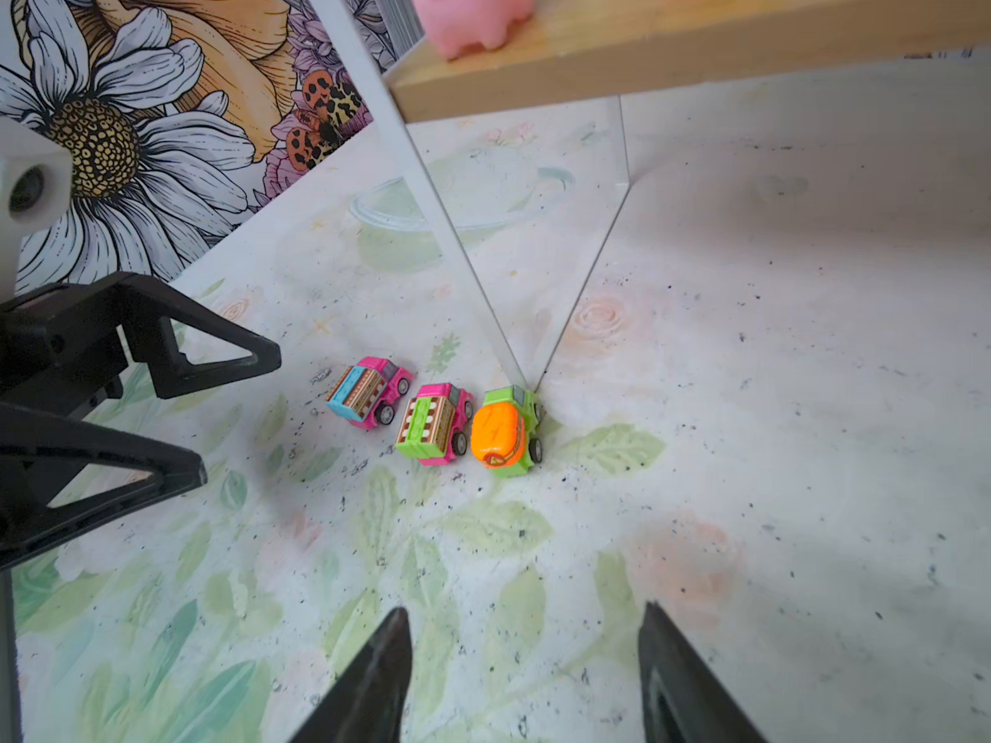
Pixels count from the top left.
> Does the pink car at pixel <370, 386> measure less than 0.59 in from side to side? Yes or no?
No
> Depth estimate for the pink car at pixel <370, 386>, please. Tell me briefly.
Approximately 10.4 in.
